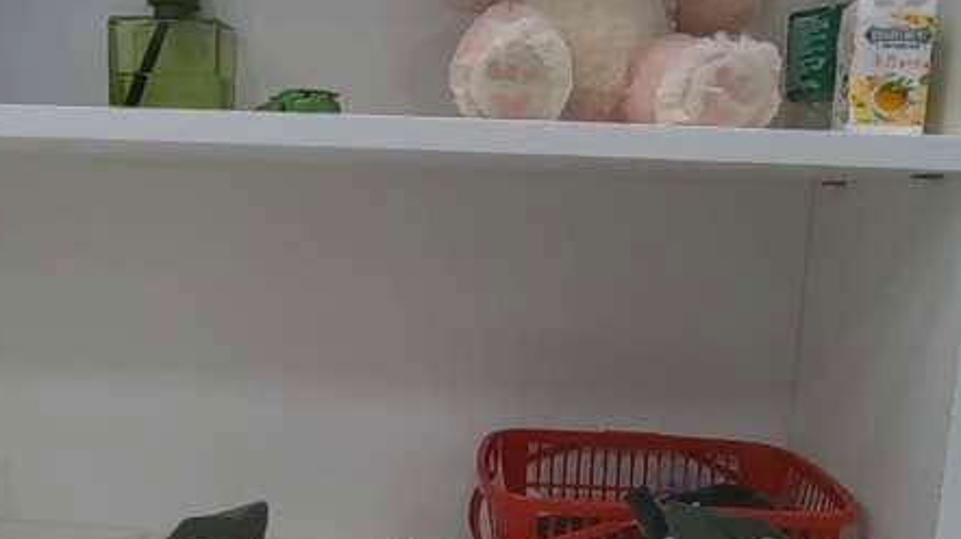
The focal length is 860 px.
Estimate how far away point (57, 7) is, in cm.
70.7
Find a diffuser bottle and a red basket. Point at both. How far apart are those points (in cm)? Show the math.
Diffuser bottle: at (172, 59), depth ≈ 66.6 cm
Red basket: at (544, 472), depth ≈ 71.5 cm
Difference across the image ≈ 44.4 cm
Depth difference = 71.5 − 66.6 = 4.9 cm
Straight-line distance = √(difference across the image² + depth difference²) = √(44.4² + 4.9²) = 44.7 cm
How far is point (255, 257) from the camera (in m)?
0.72
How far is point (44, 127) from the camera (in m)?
0.48
